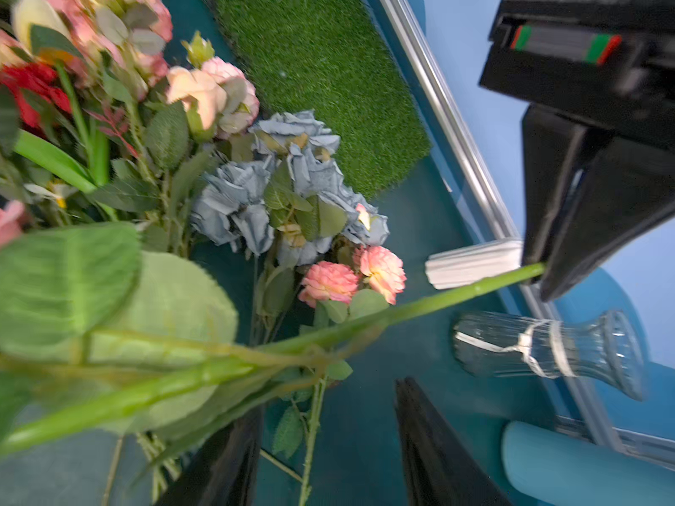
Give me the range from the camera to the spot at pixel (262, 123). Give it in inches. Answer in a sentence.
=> The depth of the spot at pixel (262, 123) is 11.7 in.
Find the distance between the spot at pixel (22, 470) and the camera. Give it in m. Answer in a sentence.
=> The spot at pixel (22, 470) appears at a camera distance of 0.206 m.
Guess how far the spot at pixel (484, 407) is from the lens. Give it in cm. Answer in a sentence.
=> The camera sees the spot at pixel (484, 407) at a depth of 54.3 cm.
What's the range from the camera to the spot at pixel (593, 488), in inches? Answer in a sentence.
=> The distance between the lens and the spot at pixel (593, 488) is 16.8 in.
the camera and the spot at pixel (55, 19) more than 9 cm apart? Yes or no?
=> yes
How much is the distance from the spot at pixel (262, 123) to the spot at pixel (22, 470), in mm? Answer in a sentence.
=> The direct distance between the spot at pixel (262, 123) and the spot at pixel (22, 470) works out to 334 mm.
